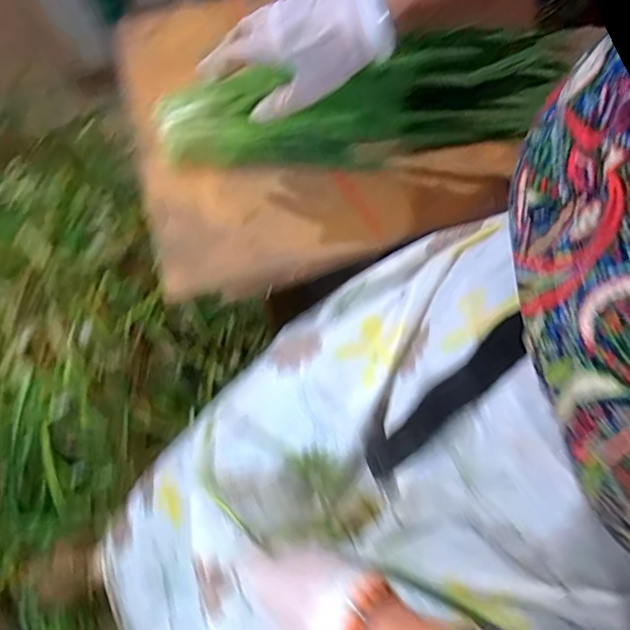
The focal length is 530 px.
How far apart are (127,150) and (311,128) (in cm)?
71.1

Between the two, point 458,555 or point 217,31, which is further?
point 217,31

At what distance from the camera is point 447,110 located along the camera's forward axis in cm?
58.8

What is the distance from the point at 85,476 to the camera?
80.7 centimetres

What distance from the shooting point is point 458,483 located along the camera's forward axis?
1.360ft

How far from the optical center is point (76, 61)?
3.652ft

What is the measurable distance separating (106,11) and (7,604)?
3.498 feet

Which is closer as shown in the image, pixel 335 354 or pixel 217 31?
pixel 335 354

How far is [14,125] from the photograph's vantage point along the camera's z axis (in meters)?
1.193

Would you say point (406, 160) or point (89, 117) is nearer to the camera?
point (406, 160)

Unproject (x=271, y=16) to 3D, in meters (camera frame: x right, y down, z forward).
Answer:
(-0.034, -0.232, 0.412)

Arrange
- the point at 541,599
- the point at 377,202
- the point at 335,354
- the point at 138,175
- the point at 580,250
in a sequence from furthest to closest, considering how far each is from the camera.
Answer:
the point at 138,175 > the point at 377,202 > the point at 335,354 > the point at 541,599 > the point at 580,250

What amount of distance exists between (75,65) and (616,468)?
1242mm

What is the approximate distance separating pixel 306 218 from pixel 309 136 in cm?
9.3

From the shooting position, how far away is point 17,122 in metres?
1.189

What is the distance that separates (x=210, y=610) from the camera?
494 millimetres

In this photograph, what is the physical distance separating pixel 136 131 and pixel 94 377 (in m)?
0.610

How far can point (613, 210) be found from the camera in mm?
219

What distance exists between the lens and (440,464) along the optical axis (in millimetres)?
426

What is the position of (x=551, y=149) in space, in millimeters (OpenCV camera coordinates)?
(115, -80, 258)

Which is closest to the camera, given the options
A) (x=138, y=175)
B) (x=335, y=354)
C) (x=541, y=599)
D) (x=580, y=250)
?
(x=580, y=250)

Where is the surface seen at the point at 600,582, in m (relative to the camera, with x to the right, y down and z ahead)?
(0.175, 0.164, 0.326)

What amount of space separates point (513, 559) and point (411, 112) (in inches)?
17.44
